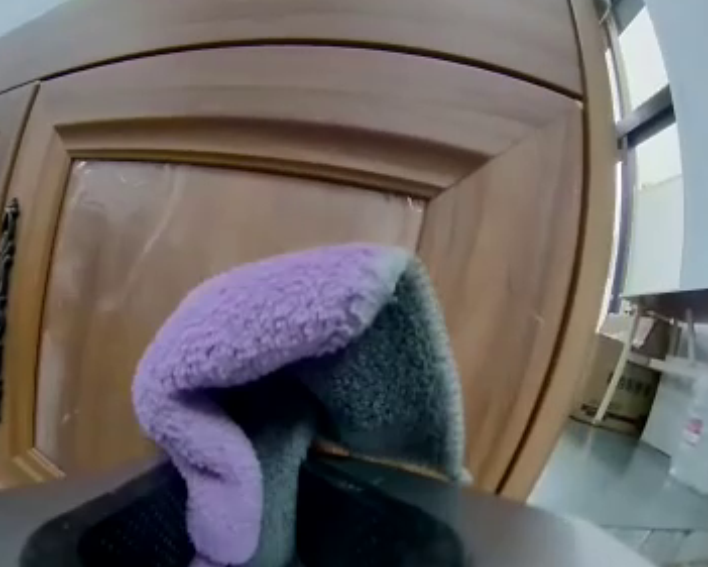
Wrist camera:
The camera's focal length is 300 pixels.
**What's the depth of the door panel located at column 210, row 245 in this frame? Tell me briefly.**
About 104 millimeters.

**Looking at this photo, what's the depth of pixel column 460, row 87? Answer in a sentence.**
I'd say 99 millimeters.

**Check: pixel column 230, row 128 nearer than 50 millimeters to camera?**
nope

**Depth of pixel column 529, row 342 minus depth of pixel column 194, row 416? Answer in a sentence.**
Depth difference is 37 millimeters.

**Along the optical axis, what's the offset from pixel column 241, row 471 to pixel column 15, row 335? Answer in a sentence.**
The gap is 35 millimeters.

**Judging from the image, how far is the door panel located at column 210, row 245 from pixel column 15, row 335? Tell me briefly.**
About 134 millimeters.

**How far do you reckon pixel column 194, row 416 is from pixel column 460, row 87? Tell me briefly.**
Close to 128 millimeters.

